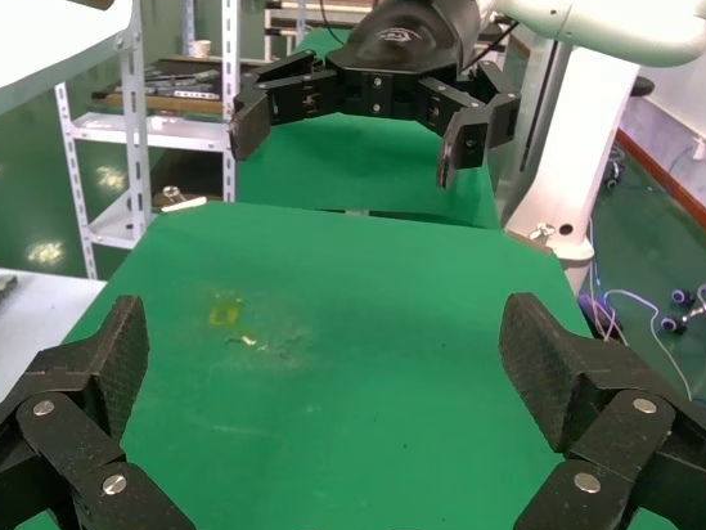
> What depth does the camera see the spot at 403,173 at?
132.1 centimetres.
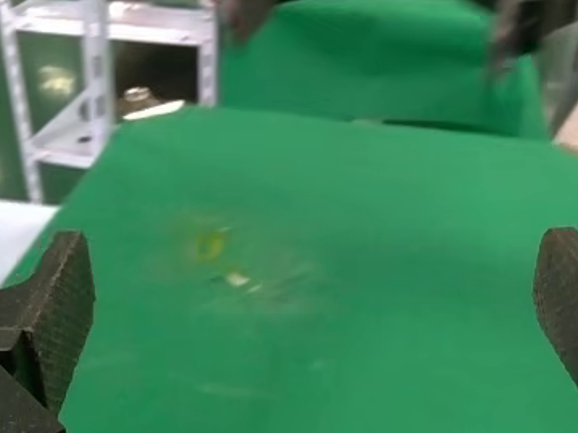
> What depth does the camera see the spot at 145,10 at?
142.6 centimetres.
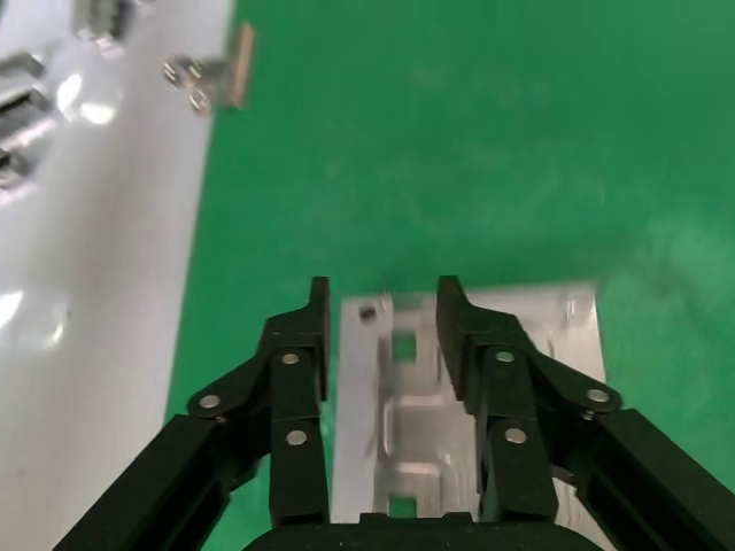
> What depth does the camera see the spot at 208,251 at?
29.8 centimetres.
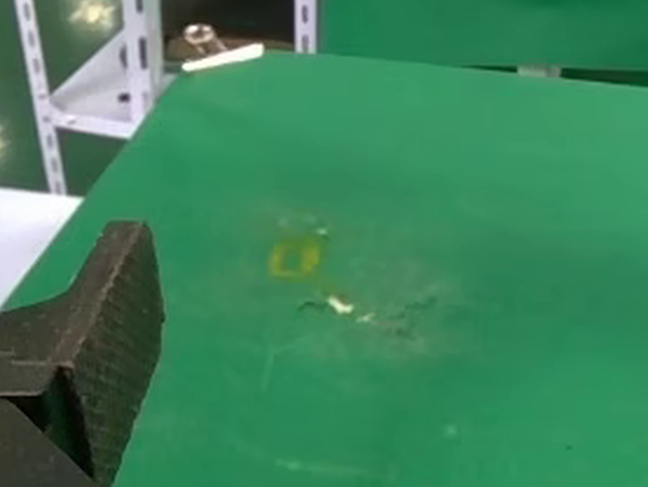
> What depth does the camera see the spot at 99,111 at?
158.1 centimetres.
